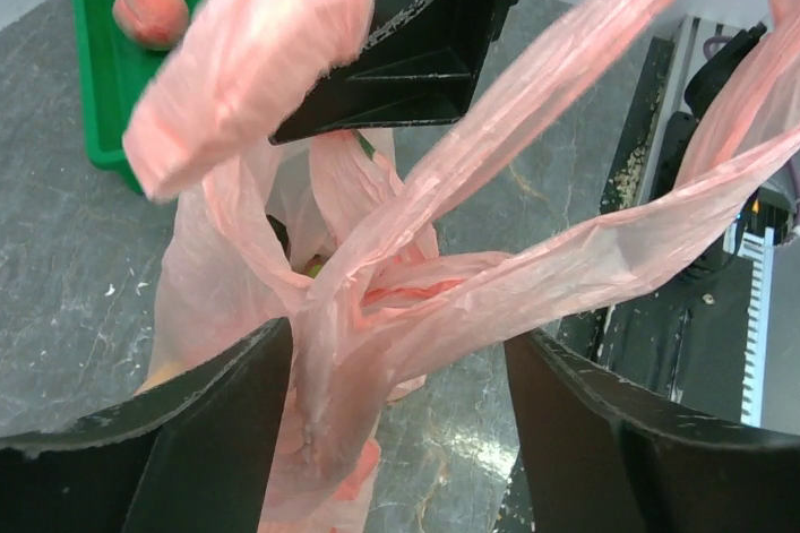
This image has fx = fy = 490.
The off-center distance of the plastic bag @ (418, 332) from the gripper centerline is 0.6 cm right.
